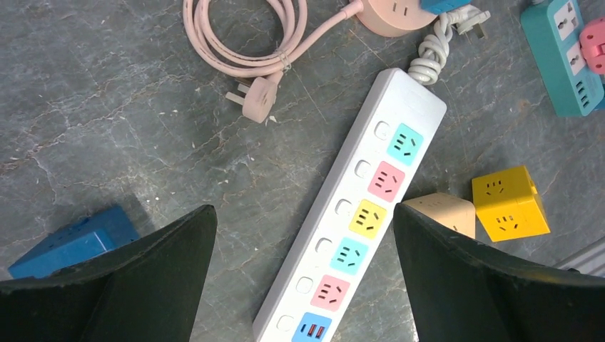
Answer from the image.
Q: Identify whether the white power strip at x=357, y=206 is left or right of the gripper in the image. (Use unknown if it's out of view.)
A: right
